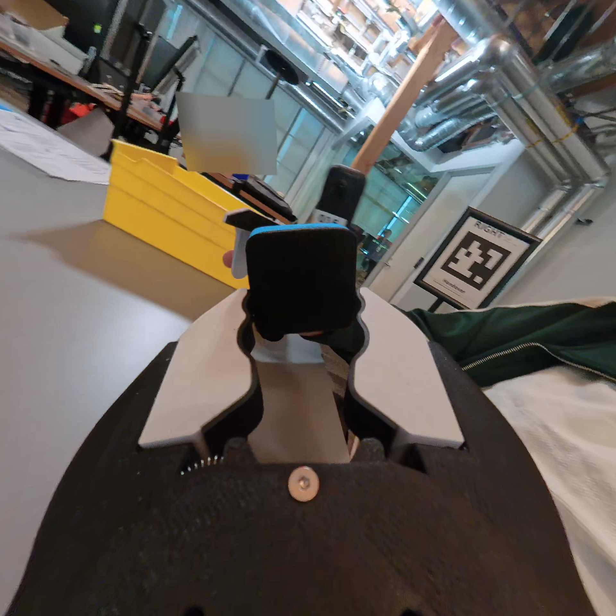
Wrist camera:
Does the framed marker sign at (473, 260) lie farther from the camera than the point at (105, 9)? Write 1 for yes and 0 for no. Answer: 0
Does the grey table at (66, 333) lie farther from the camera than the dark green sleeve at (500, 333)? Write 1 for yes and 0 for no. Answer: 0
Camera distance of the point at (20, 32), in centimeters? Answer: The camera is 170.1 centimeters from the point at (20, 32).
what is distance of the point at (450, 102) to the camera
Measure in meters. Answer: Estimated at 2.500 meters.
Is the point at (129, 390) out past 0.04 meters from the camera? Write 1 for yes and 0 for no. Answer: 1
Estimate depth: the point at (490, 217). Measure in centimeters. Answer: I'd say 86.0 centimeters.
